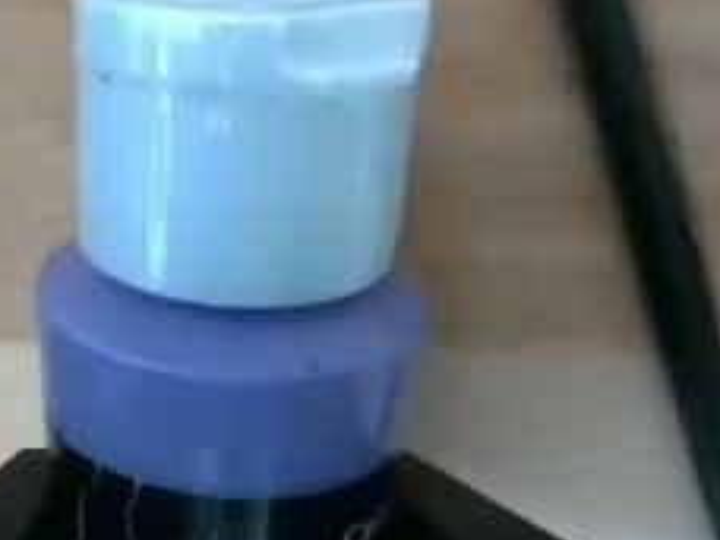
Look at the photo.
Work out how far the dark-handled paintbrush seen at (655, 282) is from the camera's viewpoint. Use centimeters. 10.7 cm
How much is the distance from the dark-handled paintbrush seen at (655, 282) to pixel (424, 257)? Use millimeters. 22 mm
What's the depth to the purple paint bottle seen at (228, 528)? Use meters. 0.082 m
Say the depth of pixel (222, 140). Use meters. 0.075 m
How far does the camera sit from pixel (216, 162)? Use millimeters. 75 mm
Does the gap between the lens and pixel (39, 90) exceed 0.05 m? yes
